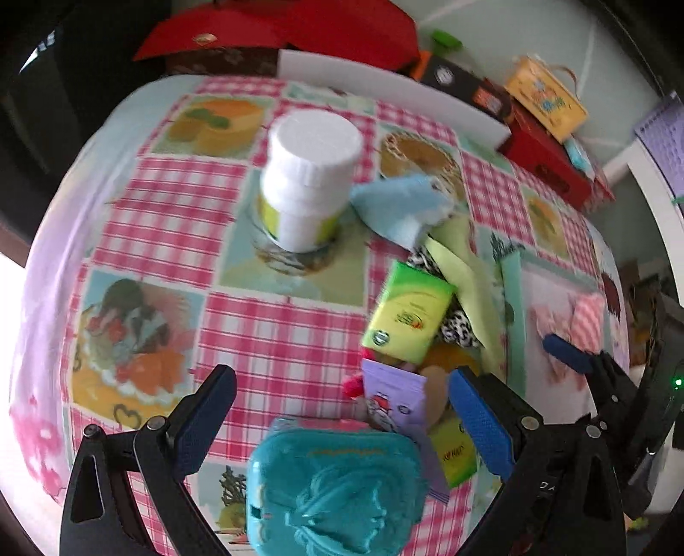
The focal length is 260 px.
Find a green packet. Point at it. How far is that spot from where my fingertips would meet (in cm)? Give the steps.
Where the fingertips would meet: at (340, 362), depth ~ 13.1 cm
Green packet: at (414, 300), depth ~ 17.1 cm
Forward = object depth - fingertip depth = 17.1 - 13.1 = 4.0 cm
Right of the fingertips ~ 4.9 cm
Down from the fingertips ~ -3.1 cm
Total distance = sqrt(forward**2 + right**2 + down**2) = sqrt(4.0**2 + 4.9**2 + (-3.1)**2) = 7.0 cm
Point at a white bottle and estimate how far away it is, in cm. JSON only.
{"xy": [314, 147], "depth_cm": 11.5}
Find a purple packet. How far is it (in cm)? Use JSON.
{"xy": [395, 394], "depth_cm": 12.9}
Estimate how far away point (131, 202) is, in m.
0.17
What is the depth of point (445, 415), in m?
0.17
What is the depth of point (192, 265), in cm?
17.9
